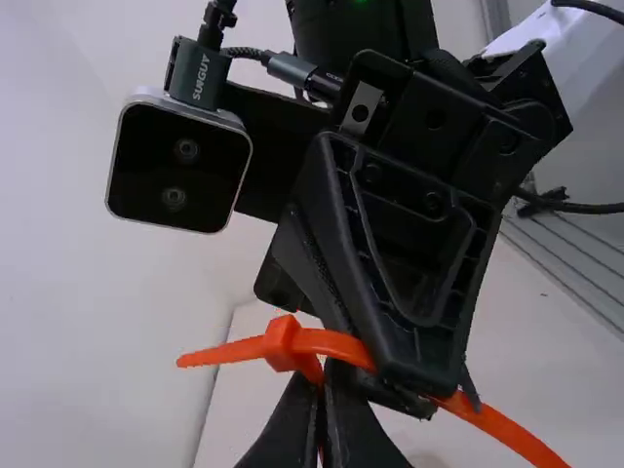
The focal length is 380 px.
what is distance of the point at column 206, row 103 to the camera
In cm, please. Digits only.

12.9

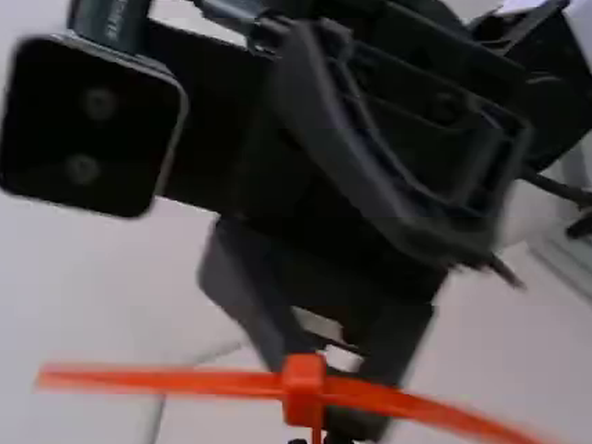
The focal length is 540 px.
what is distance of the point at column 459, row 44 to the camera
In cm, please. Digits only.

15.3

